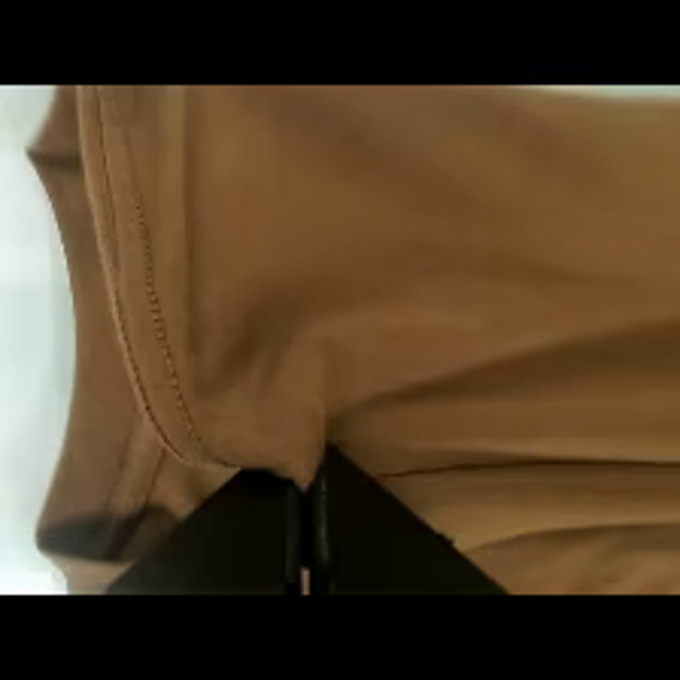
The image puts point [25, 432] at a depth of 9.4 inches.
The image puts point [25, 496] at a depth of 9.7 inches.
The image puts point [19, 438] at a depth of 9.4 inches.
The image puts point [34, 362] at a depth of 9.0 inches.
